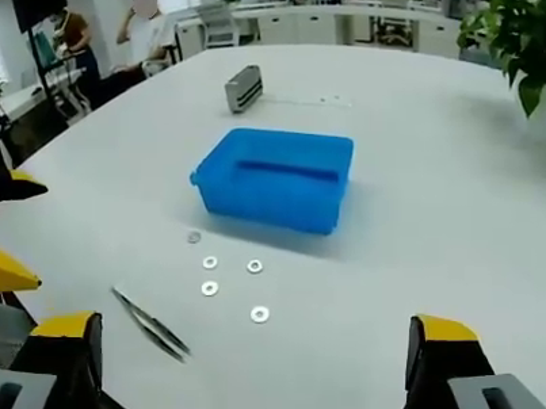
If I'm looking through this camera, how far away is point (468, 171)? 34.7 centimetres
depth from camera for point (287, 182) 36.7 centimetres
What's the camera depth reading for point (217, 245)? 30.2 centimetres
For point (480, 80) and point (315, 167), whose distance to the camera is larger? point (480, 80)
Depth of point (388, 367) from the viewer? 18.9 centimetres
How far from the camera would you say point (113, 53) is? 338.4 centimetres
